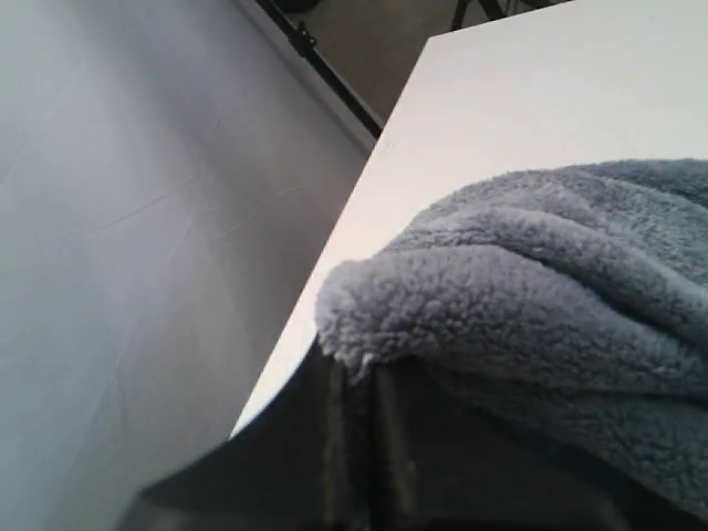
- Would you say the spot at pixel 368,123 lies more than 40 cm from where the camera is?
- Yes.
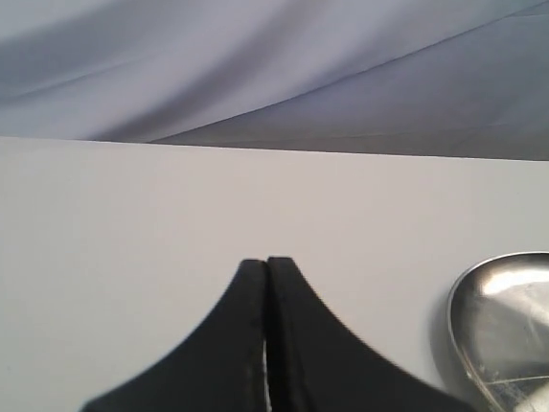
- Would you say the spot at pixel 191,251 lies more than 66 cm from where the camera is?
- No.
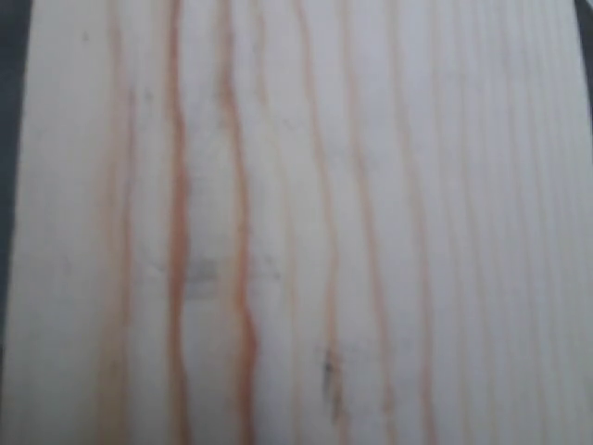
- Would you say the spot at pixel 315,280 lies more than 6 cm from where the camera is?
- No.
